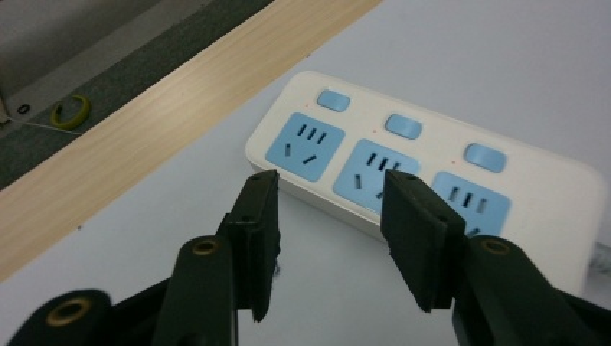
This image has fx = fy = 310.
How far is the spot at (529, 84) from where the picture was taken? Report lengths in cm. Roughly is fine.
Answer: 20
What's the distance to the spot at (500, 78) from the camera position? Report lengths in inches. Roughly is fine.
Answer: 8
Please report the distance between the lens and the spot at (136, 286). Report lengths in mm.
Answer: 185
